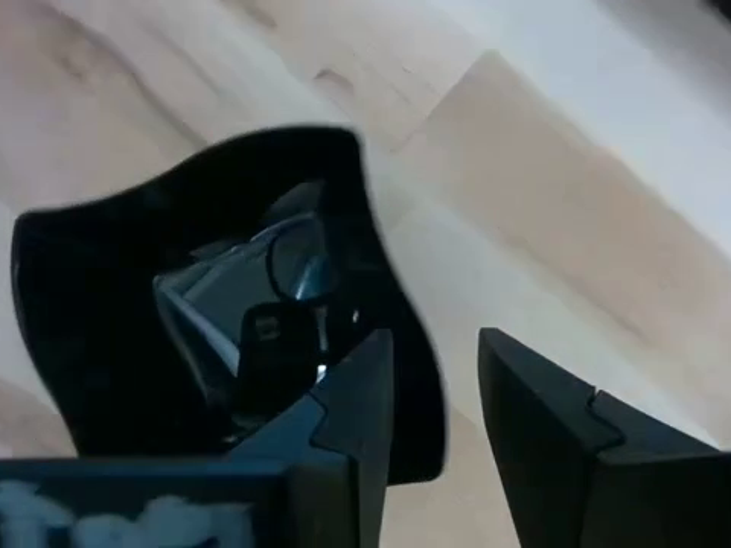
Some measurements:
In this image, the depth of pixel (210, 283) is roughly 123 millimeters.
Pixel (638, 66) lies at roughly 142 millimeters from the camera.
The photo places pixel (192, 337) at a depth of 122 millimeters.
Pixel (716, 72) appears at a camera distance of 140 millimeters.
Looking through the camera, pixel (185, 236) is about 120 millimeters away.
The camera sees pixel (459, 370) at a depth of 146 millimeters.
